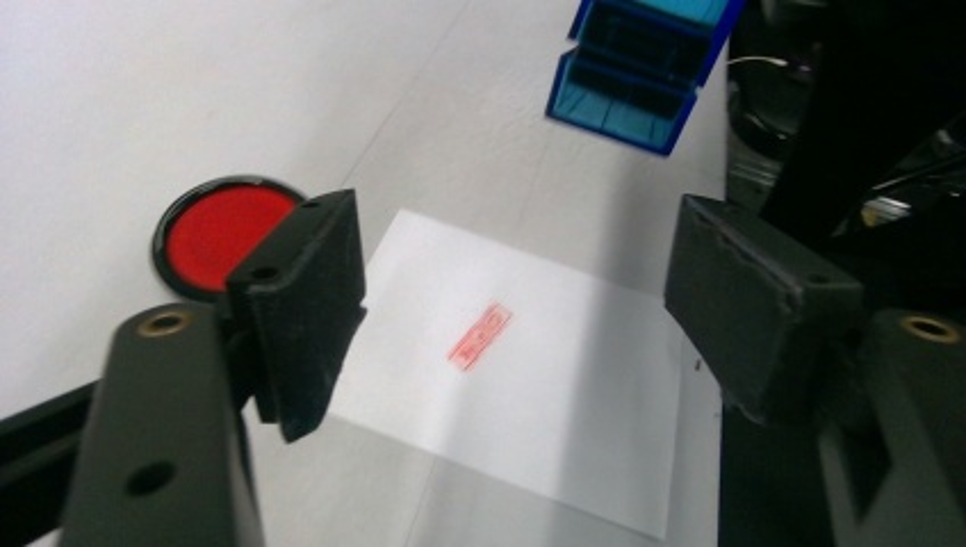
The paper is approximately 137 mm in width.
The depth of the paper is 201 mm.
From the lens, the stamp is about 217 mm away.
